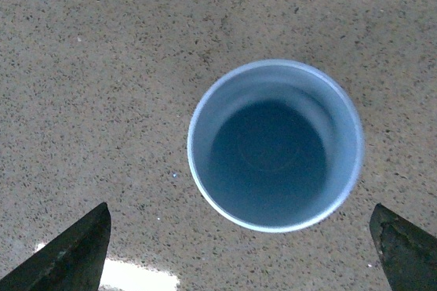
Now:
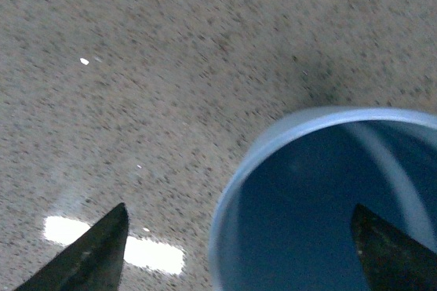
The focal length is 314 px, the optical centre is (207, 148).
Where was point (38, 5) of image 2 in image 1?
[68, 31]
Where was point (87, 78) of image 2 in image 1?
[104, 83]
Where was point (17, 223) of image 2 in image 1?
[43, 199]
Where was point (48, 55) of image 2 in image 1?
[74, 67]
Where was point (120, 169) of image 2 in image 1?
[128, 152]
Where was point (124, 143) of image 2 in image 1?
[131, 131]
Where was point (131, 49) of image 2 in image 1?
[138, 61]
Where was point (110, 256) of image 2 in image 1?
on the gripper
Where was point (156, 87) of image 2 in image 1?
[156, 89]
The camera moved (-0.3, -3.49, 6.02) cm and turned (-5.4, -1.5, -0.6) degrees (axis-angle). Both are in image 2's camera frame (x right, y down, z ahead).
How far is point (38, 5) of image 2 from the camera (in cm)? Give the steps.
Same point in image 1: (68, 31)
Lens distortion: small
Corrected for the turn = (68, 31) rotated by (5.4, 1.5, 0.6) degrees = (74, -4)
Shift in x = 74 - 38 = 36 px
Pixels from centre = 74 - 207 = -133 px
Depth = (focal length * move right - pixels from centre * move ahead) / shift = (314 * (-0.3) - (-133) * 6.02) / 36 = (-94.2 - (-800.66)) / 36 = 706.46 / 36 = 19.6 cm
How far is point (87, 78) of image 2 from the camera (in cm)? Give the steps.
Same point in image 1: (104, 83)
Lens distortion: small
Corrected for the turn = (104, 83) rotated by (5.4, 1.5, 0.6) degrees = (111, 51)
Shift in y = 51 - 78 = -27 px
Pixels from centre = 51 - 148 = -97 px
Depth = (focal length * move down - pixels from centre * move ahead) / shift = (314 * (-3.49) - (-97) * 6.02) / (-27) = (-1095.86 - (-583.94)) / (-27) = -511.92 / (-27) = 19.0 cm
